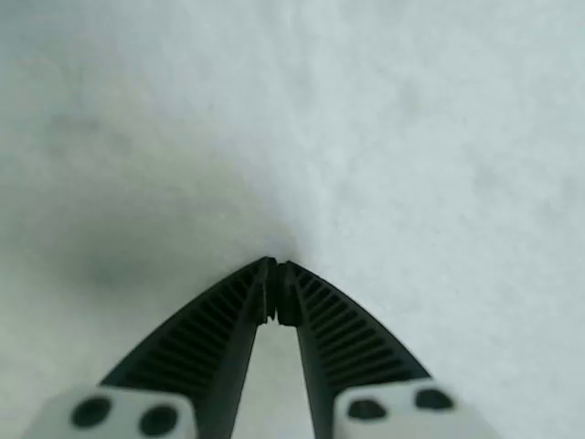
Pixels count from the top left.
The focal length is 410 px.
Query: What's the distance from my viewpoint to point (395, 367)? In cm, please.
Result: 8.6 cm.
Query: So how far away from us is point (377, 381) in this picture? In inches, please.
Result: Maybe 3.3 in.
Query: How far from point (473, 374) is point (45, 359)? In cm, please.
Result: That's roughly 13.7 cm.
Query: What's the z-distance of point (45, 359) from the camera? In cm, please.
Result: I'd say 13.6 cm.
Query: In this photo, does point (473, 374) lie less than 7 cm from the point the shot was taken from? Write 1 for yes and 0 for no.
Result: 0
